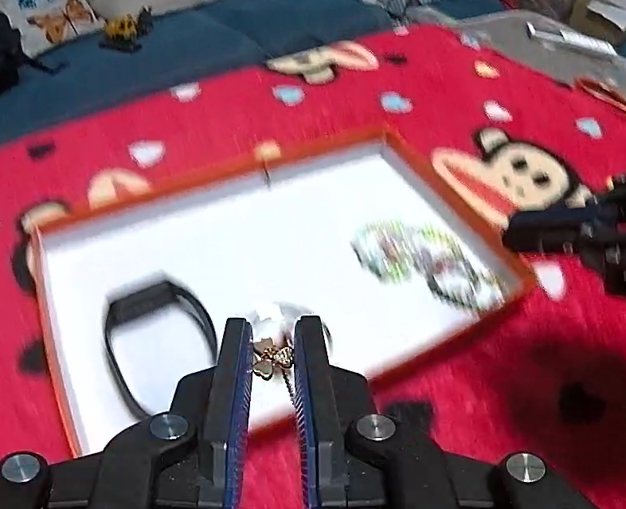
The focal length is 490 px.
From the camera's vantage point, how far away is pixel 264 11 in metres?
1.546

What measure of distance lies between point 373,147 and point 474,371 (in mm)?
218

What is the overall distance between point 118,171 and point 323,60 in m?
0.293

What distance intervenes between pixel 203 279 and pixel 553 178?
0.335 meters

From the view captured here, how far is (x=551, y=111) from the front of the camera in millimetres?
509

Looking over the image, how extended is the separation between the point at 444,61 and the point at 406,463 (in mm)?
592

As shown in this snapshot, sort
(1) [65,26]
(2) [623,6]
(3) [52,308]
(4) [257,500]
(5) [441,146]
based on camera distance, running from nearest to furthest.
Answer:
(4) [257,500], (3) [52,308], (5) [441,146], (1) [65,26], (2) [623,6]

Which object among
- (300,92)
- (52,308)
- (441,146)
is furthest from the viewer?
(300,92)

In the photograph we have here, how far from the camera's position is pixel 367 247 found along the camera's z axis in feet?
1.175

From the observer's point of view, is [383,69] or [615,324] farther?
[383,69]

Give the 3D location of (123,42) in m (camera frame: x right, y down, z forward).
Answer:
(-0.584, -0.647, 1.325)

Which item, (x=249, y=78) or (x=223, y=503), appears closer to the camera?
(x=223, y=503)

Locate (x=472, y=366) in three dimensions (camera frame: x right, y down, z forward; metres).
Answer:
(0.103, 0.073, 0.300)

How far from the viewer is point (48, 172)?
39.8 centimetres

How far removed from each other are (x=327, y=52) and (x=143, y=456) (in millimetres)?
585

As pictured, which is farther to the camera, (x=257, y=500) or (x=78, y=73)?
(x=78, y=73)

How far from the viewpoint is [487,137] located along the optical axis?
0.462 m

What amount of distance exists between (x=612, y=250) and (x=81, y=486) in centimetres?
21.0

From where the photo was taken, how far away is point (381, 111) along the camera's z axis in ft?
1.597

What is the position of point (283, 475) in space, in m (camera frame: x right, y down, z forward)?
(-0.014, 0.119, 0.245)

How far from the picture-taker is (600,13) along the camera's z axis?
1484 mm

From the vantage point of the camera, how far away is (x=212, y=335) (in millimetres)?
289

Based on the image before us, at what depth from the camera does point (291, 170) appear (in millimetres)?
397
